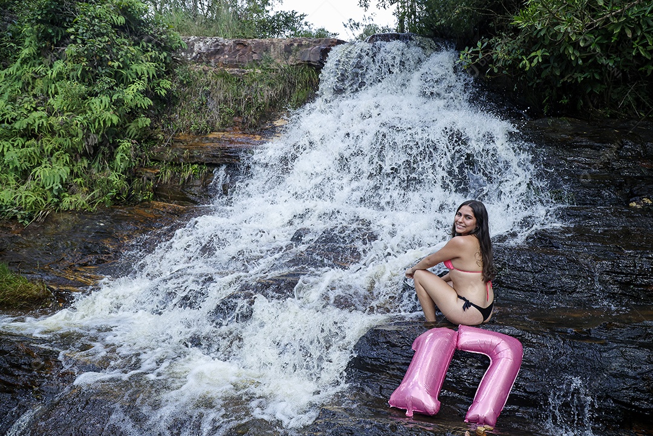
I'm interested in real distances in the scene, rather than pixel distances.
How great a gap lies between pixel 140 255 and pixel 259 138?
3556mm

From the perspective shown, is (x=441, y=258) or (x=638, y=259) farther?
(x=638, y=259)

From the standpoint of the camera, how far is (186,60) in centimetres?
1076

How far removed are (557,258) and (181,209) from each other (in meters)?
6.01

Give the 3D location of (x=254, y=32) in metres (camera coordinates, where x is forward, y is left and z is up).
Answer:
(13.33, 2.09, 5.37)

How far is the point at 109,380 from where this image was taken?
4062 mm

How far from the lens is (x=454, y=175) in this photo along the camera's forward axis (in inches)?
300

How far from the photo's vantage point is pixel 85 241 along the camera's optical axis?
7.01 m

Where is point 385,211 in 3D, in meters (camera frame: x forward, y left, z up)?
(7.18, -0.92, 0.10)

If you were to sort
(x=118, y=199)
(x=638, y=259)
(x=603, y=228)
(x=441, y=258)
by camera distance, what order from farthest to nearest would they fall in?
(x=118, y=199) > (x=603, y=228) > (x=638, y=259) > (x=441, y=258)

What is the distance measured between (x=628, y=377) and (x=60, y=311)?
5.82 m

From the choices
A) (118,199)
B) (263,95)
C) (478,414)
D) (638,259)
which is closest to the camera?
(478,414)

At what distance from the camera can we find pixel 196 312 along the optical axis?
17.0 ft

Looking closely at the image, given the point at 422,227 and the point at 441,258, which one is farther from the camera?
the point at 422,227

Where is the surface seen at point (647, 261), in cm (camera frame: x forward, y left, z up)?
(480, -336, -46)

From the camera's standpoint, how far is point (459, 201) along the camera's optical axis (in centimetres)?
721

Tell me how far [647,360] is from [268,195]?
602 centimetres

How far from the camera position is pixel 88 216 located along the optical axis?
7773 millimetres

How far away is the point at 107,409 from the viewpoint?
12.1ft

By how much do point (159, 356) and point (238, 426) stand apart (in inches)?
55.6

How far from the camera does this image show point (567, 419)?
11.4 feet

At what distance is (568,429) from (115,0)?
10.6 meters

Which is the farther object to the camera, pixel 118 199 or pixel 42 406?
pixel 118 199
